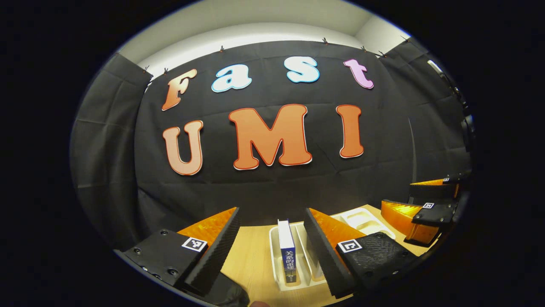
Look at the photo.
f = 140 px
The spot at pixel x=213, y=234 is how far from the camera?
~8.0 cm
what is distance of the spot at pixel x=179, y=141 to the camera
~62.8 cm
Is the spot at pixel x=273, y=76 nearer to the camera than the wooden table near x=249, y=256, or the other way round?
the wooden table near x=249, y=256
